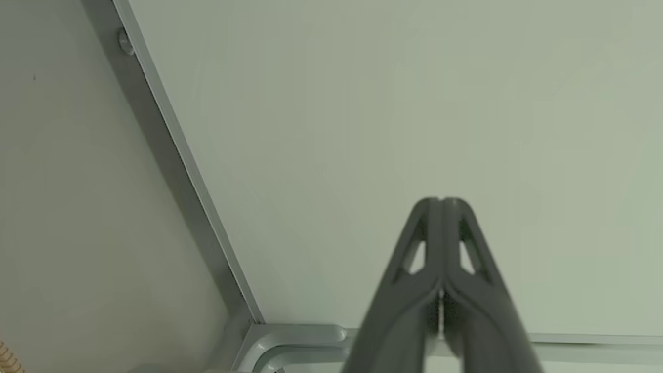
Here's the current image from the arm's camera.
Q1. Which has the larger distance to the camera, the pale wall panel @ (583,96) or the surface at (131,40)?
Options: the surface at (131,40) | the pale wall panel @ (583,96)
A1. the surface at (131,40)

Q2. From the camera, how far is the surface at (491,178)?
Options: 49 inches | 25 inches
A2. 25 inches

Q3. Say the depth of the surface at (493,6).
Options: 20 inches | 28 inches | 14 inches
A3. 20 inches

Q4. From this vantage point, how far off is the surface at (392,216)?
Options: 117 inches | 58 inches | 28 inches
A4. 28 inches

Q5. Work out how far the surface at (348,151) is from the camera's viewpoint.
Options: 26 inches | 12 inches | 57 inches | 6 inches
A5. 26 inches

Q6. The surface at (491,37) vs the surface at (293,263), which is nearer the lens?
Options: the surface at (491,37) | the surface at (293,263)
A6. the surface at (491,37)

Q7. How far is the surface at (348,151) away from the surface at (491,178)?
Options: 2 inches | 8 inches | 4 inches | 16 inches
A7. 8 inches

